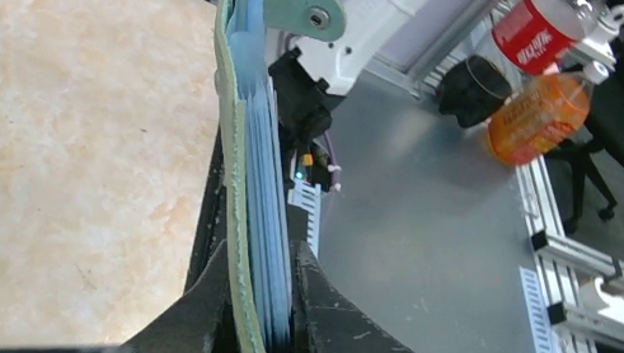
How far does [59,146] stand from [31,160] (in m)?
0.03

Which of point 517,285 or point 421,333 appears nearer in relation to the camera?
point 421,333

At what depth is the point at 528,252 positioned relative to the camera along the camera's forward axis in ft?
2.85

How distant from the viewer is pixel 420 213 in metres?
0.79

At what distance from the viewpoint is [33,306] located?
0.45 meters

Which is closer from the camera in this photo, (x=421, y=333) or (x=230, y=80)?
(x=230, y=80)

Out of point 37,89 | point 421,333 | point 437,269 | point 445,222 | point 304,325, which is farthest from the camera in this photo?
point 445,222

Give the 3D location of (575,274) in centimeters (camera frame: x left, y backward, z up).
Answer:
(-41.3, -89.7, -15.6)

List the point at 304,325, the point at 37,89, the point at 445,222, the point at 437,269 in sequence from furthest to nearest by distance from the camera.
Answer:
the point at 445,222, the point at 437,269, the point at 37,89, the point at 304,325

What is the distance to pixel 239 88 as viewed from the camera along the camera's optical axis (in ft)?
0.36

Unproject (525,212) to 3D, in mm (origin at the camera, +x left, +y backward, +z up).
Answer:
(-346, -926, -59)

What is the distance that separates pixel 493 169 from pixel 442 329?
0.36 metres

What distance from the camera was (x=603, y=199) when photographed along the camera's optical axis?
2.89m

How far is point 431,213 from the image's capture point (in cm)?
79.9

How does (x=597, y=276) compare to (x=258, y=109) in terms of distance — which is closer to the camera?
(x=258, y=109)

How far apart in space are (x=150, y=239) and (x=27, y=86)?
21.6 cm

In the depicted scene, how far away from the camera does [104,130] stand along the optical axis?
591mm

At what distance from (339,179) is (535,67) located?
13.92 inches

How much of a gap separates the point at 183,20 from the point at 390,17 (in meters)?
0.34

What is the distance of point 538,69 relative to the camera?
2.788ft

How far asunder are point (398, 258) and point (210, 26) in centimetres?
41.7

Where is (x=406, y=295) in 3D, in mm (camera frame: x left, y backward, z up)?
(-114, -686, -146)

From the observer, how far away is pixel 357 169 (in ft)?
2.53
